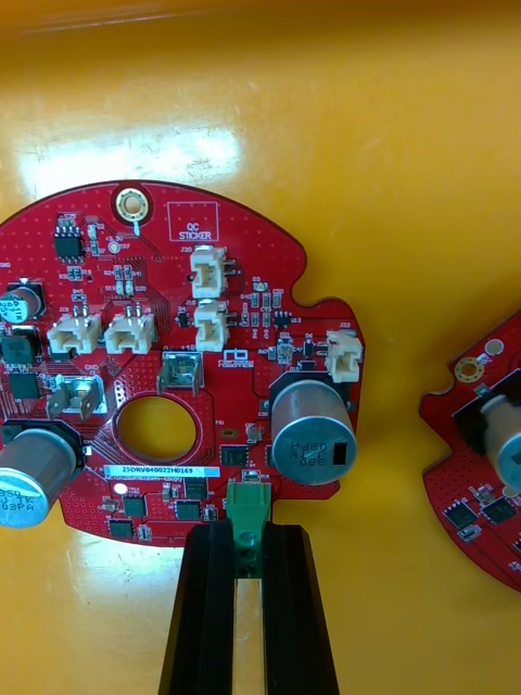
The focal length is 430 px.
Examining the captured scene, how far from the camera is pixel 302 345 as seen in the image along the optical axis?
0.302 ft

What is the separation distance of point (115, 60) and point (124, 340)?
0.058 metres

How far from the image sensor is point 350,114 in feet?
0.284

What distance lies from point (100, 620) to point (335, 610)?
0.067 metres

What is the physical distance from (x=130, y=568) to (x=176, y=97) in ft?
0.388

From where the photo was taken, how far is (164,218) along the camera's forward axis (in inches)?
3.35

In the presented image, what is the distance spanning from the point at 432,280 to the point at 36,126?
92 millimetres

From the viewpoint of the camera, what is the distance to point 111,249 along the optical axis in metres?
0.087

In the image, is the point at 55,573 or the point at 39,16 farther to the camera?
the point at 55,573

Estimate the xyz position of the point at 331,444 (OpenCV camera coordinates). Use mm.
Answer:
(16, 21, 83)

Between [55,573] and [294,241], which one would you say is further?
[55,573]

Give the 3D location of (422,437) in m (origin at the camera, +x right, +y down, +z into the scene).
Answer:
(0.042, 0.024, 0.102)

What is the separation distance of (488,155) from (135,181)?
72 millimetres

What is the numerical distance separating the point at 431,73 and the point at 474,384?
6.5cm

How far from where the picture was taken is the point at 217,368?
9.4cm

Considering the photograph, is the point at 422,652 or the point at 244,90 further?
the point at 422,652

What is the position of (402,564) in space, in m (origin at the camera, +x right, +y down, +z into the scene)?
(0.040, 0.060, 0.111)

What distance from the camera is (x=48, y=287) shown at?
90mm

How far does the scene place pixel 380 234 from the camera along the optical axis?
0.301ft

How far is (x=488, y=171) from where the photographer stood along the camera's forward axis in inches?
3.44

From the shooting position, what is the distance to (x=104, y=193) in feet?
0.275
